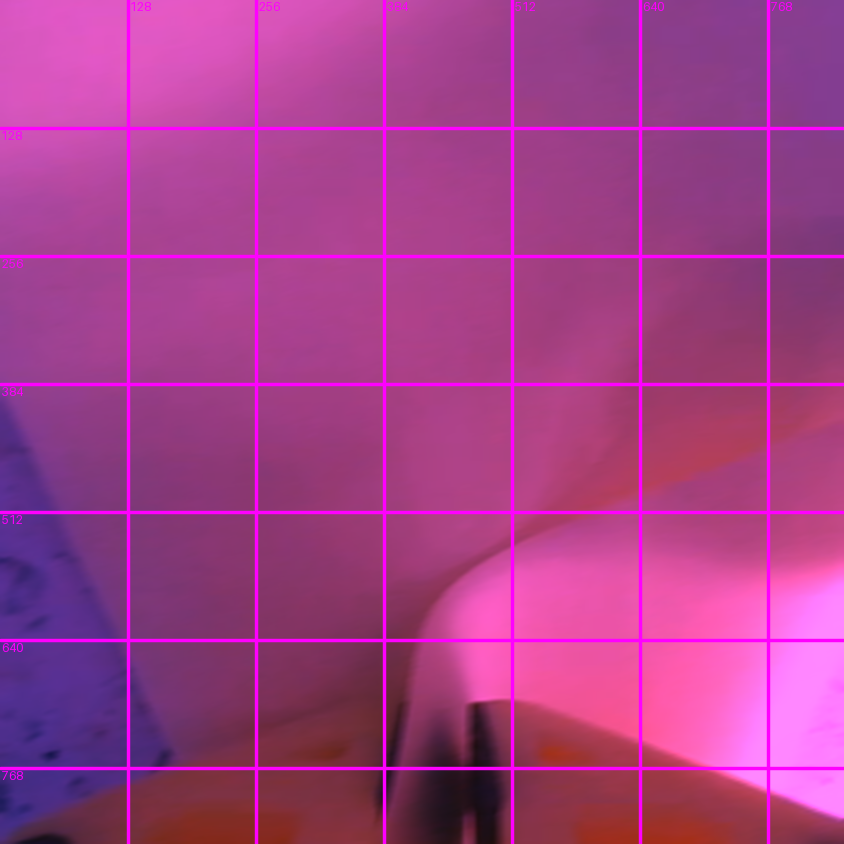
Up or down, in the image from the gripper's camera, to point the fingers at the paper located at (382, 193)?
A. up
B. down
A. up
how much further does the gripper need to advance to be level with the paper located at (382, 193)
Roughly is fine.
17 millimetres
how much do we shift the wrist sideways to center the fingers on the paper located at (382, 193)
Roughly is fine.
Left by 6 millimetres
